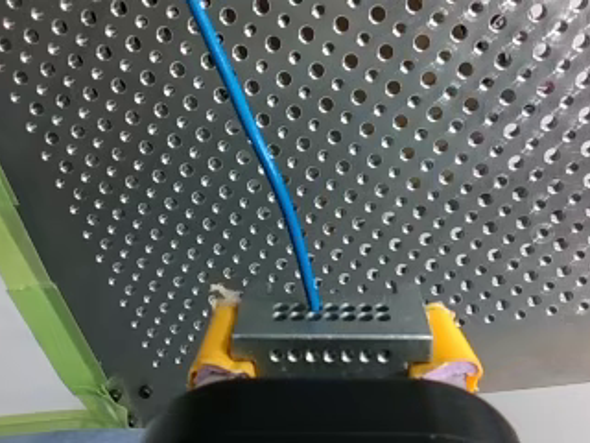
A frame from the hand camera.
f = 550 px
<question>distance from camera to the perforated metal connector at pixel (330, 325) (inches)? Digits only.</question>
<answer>4.4</answer>
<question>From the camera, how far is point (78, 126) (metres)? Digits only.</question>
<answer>0.367</answer>
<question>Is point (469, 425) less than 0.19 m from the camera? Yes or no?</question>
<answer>yes</answer>
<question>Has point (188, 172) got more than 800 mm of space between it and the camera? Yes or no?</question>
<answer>no</answer>
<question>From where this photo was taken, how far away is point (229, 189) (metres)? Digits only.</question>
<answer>0.370</answer>
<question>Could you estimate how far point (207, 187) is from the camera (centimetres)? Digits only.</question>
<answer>36.8</answer>
